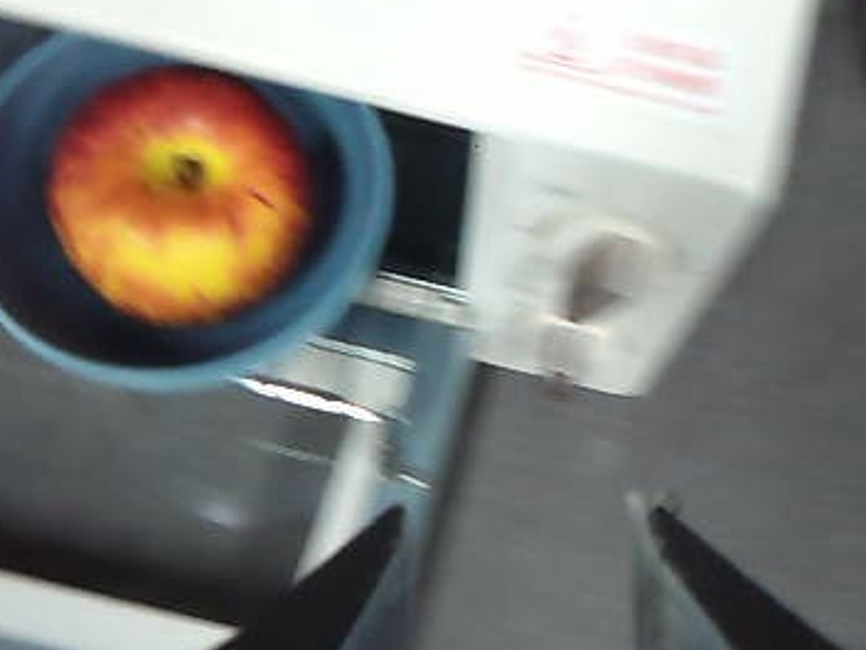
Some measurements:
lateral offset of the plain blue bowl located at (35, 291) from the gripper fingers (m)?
0.140 m to the left.

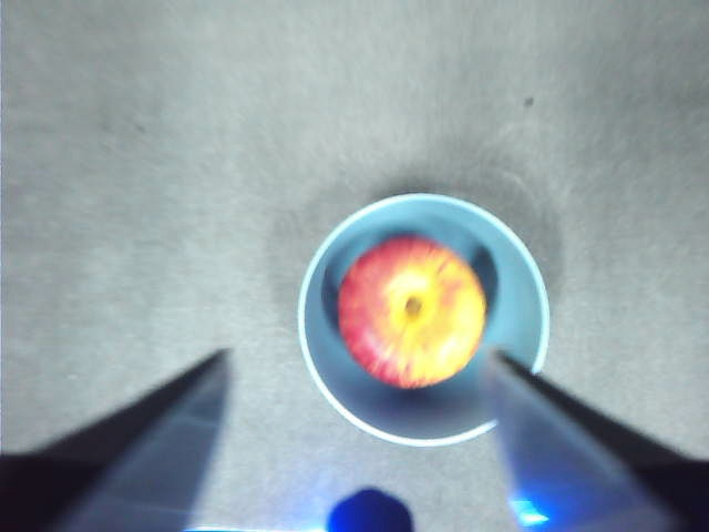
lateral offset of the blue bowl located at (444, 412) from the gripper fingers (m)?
0.042 m to the right.

